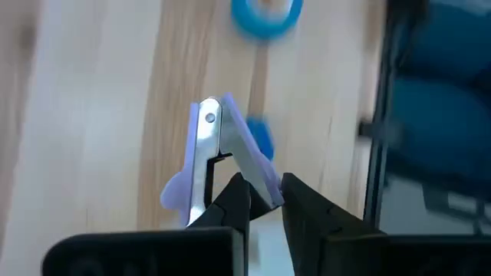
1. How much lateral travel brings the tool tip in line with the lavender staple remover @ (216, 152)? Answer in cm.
left: 2.4 cm
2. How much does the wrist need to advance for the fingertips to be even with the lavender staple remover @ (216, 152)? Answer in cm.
0.7 cm
